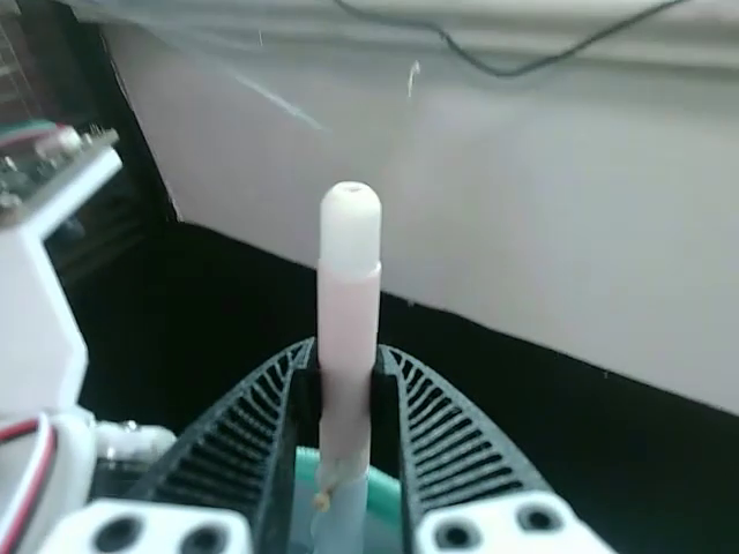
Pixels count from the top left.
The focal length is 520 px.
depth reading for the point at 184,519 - 73mm
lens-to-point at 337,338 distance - 123mm
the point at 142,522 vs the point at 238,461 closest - the point at 142,522
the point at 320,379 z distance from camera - 127mm
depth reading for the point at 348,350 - 124mm
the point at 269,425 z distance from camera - 104mm
